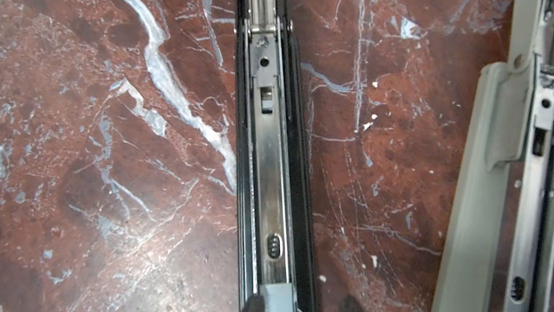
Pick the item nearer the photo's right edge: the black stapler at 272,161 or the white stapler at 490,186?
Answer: The white stapler.
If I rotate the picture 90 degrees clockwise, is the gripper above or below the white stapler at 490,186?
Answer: Above.
